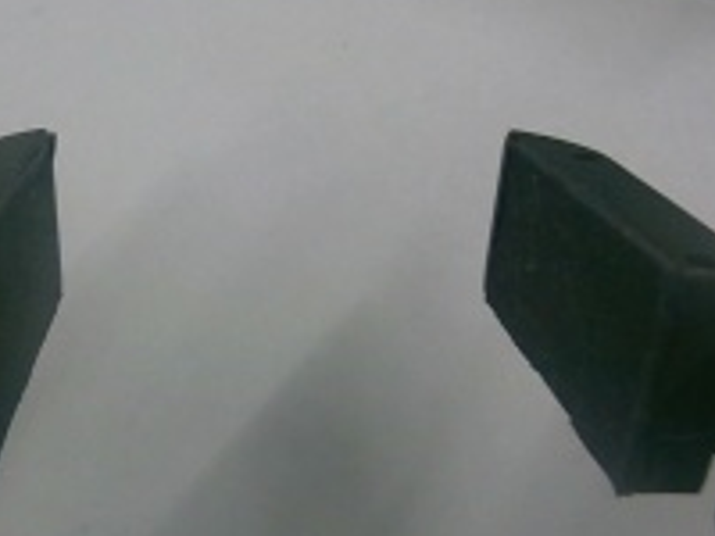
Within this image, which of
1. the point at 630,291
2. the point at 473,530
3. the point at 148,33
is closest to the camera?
the point at 630,291

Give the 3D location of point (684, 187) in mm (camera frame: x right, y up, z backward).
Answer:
(60, 16, -156)

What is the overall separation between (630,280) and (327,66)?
0.107 meters

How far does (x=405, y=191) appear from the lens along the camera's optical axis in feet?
0.513

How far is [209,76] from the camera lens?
0.173 meters

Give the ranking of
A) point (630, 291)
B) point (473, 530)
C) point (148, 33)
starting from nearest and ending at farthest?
point (630, 291) < point (473, 530) < point (148, 33)

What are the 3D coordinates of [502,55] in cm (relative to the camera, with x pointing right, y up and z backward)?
(3.1, 4.7, -17.3)

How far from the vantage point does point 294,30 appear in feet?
0.587

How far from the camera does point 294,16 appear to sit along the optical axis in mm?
182

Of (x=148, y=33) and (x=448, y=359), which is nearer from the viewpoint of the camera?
(x=448, y=359)

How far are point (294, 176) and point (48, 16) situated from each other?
0.084m

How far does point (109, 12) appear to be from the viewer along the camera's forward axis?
0.184 meters

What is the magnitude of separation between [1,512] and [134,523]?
2.3 centimetres

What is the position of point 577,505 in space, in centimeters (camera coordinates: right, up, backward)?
(3.2, -3.6, -12.8)

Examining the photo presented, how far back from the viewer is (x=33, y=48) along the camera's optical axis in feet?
0.588

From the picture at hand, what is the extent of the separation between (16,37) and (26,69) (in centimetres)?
1.3

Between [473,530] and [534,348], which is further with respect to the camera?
[473,530]

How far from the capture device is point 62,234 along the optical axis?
152mm

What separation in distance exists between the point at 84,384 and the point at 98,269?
0.078 ft

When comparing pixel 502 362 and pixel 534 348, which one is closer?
pixel 534 348

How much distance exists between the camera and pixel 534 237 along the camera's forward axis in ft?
0.329

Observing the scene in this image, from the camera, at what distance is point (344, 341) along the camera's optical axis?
0.141 m

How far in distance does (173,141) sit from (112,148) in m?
0.014
